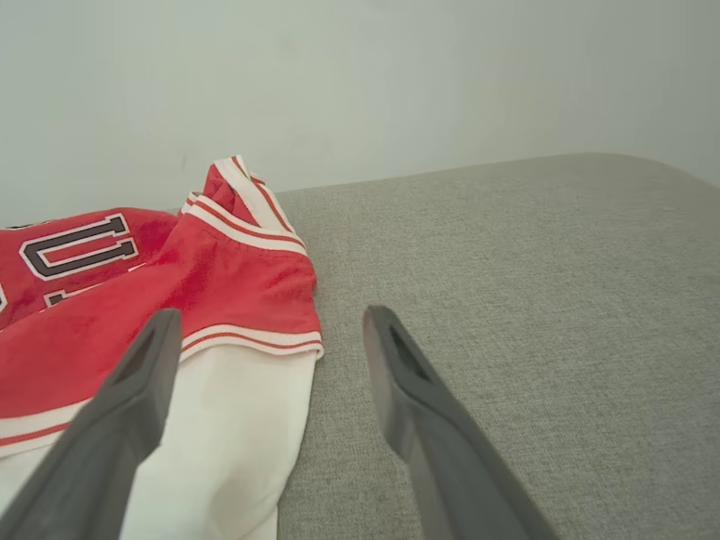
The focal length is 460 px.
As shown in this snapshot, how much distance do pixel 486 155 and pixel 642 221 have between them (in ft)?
1.030

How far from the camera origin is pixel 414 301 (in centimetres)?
25.7

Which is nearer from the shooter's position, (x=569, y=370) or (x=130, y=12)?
(x=569, y=370)

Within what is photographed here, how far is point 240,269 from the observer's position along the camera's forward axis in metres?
0.248

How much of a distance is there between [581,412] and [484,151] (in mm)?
479

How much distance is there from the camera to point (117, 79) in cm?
51.4

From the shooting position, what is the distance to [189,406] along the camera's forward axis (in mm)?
174

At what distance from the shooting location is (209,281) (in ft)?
0.793

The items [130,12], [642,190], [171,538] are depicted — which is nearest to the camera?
[171,538]

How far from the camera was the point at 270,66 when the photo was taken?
537mm

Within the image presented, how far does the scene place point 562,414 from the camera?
0.194 meters

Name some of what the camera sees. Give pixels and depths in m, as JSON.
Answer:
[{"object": "garment", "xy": [1, 340], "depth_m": 0.185}]

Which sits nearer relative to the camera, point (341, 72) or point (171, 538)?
point (171, 538)

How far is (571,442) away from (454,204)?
0.220 metres

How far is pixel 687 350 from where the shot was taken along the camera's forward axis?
223mm

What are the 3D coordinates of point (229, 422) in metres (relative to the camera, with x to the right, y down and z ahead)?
(-0.051, 0.061, 0.172)

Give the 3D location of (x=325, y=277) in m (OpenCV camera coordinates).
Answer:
(-0.021, 0.005, 0.281)

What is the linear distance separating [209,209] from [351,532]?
0.192 metres
